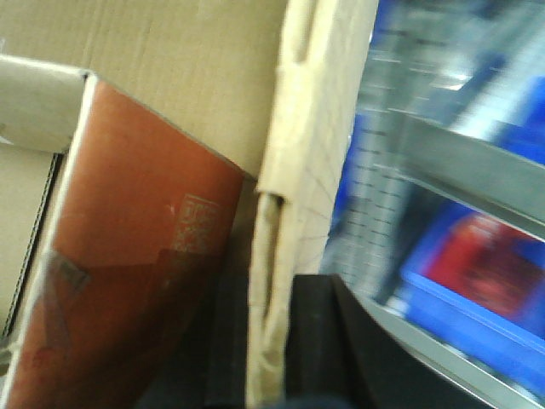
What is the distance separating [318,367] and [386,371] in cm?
1.2

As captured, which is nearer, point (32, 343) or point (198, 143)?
point (32, 343)

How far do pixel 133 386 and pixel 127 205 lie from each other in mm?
64

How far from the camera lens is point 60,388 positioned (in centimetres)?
10.2

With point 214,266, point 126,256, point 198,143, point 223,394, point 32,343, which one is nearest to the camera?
point 223,394

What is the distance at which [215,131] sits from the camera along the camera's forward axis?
28.4 cm

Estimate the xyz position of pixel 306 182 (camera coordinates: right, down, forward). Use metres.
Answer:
(0.008, -0.002, 0.094)

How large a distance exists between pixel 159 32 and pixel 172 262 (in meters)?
0.208

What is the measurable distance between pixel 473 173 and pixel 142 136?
43.4cm

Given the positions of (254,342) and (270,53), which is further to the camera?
(270,53)

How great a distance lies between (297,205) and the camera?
0.279ft

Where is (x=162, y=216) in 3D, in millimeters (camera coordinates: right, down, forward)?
(-33, 8, 127)

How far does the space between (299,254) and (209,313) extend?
0.028 metres

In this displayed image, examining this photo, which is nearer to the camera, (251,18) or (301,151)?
(301,151)

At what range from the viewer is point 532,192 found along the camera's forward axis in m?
0.437

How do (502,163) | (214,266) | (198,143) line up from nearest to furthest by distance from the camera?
1. (198,143)
2. (214,266)
3. (502,163)

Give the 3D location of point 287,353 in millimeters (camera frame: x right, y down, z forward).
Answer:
(3, 31, 80)

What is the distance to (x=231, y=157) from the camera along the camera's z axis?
10.92 inches

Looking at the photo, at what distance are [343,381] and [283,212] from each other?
32mm

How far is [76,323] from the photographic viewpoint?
0.102m

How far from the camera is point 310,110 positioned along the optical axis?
3.36 inches

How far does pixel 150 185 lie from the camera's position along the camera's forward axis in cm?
11.8

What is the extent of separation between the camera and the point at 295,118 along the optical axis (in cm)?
8.4
